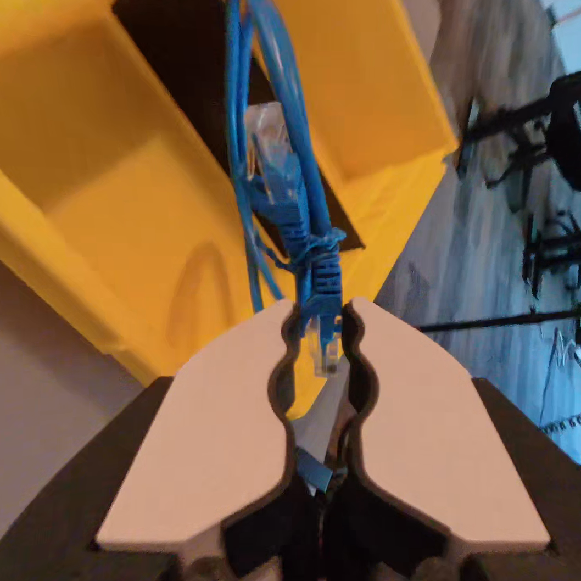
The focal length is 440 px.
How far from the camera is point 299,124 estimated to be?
0.438ft

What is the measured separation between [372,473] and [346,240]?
24.4 centimetres

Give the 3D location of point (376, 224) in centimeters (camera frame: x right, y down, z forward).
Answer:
(6.4, -4.6, 32.2)

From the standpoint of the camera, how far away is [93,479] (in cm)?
7.2

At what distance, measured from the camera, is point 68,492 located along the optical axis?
70 mm

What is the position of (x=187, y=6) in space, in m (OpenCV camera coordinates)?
(-0.051, -0.144, 0.250)

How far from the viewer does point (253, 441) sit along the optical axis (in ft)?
0.26

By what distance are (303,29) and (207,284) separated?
0.714 ft

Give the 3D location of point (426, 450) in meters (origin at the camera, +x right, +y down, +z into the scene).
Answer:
(0.024, 0.029, 0.074)

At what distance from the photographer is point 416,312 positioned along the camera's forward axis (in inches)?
73.30

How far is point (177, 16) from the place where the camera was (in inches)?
10.15

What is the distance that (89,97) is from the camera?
26.6cm

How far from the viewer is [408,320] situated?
5.947 feet

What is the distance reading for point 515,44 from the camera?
11.066ft
